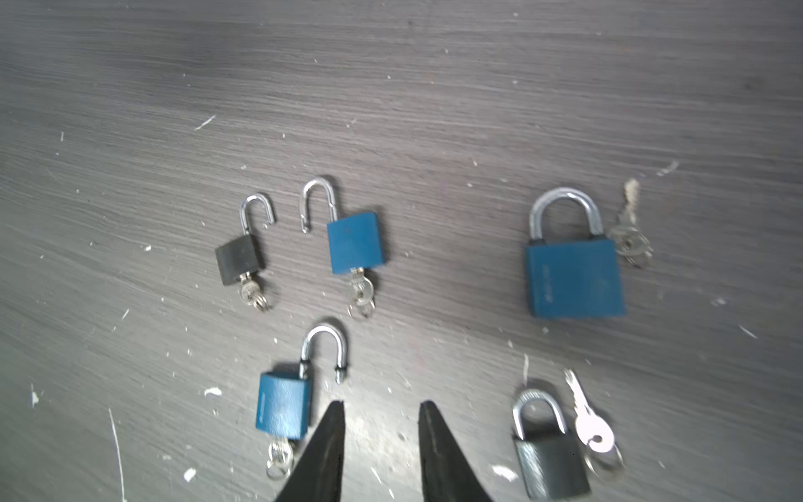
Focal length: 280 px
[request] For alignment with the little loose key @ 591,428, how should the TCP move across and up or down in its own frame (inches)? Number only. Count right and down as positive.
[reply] 4.7, 2.5
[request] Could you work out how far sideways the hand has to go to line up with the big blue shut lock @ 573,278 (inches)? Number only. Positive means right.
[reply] 4.2
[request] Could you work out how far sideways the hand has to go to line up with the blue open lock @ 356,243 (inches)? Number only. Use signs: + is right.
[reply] -0.6
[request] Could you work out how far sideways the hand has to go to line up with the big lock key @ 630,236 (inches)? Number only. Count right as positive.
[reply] 5.7
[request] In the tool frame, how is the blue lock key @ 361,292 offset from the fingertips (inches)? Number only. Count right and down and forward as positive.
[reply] -0.5, 0.8, 3.9
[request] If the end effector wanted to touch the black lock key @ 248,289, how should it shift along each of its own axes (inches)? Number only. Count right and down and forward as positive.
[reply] -4.0, 1.2, 4.7
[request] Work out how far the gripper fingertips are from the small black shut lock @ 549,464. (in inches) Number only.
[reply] 4.8
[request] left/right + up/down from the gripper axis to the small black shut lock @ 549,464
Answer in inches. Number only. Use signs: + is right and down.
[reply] 3.6, 3.0
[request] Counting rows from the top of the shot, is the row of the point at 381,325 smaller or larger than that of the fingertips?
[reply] smaller
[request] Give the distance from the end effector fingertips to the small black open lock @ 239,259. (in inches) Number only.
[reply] 6.6
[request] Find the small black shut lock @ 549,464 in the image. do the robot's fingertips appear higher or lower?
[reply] higher
